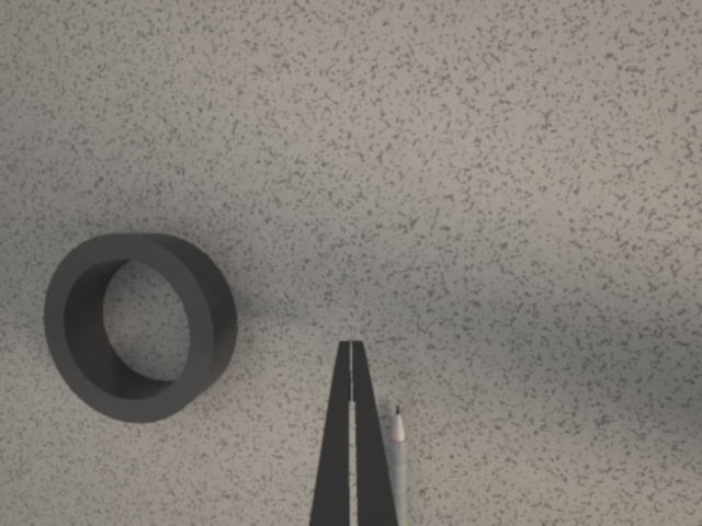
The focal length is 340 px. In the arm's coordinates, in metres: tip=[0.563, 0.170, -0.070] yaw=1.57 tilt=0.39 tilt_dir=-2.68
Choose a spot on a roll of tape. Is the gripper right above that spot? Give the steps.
Roll of tape: pixel (92, 345)
Spot straight below the gripper: (356, 336)
Gap right in the picture ≈ -0.154 m
Gap up in the picture ≈ -0.008 m
Picture right, in the arm's axes = (cos(yaw), sin(yaw)) = (cos(1.57), sin(1.57)) = (0.001, 1.000)
Picture up, in the arm's axes = (-sin(yaw), cos(yaw)) = (-1.000, 0.001)
Move = gap right × picture right + gap up × picture up = -0.154 × (0.001, 1.000) + (-0.008) × (-1.000, 0.001) = (0.008, -0.154) m
Target = tip + move = (0.563, 0.170) + (0.008, -0.154) = (0.571, 0.016) m
Distance to move = √(0.008² + (-0.154)²) = 0.154 m
Lined up (within 0.02 m)? 0.154 ≥ 0.02, so no
